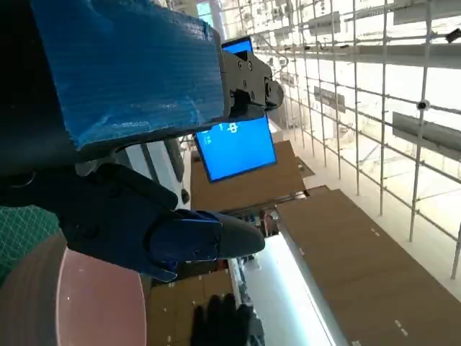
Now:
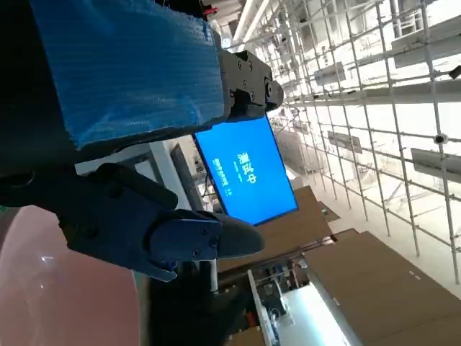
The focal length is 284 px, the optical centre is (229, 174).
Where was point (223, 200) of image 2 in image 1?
[202, 149]
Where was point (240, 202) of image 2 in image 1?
[220, 152]
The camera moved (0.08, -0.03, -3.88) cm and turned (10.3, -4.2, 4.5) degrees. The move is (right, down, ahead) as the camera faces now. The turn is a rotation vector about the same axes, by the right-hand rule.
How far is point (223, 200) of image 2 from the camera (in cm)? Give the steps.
Match in image 1: (202, 149)
Lens distortion: small
Without the rotation = (202, 149) rotated by (-10.3, 4.2, -4.5) degrees = (223, 202)
Shift in y = 202 - 200 = 2 px, too small to triangulate
Estimated depth ≈ 142.4 cm
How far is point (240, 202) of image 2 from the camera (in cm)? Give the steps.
Match in image 1: (220, 152)
Lens distortion: small
Without the rotation = (220, 152) rotated by (-10.3, 4.2, -4.5) degrees = (241, 203)
Shift in x = 241 - 240 = 1 px, too small to triangulate
Estimated depth ≈ 144.5 cm
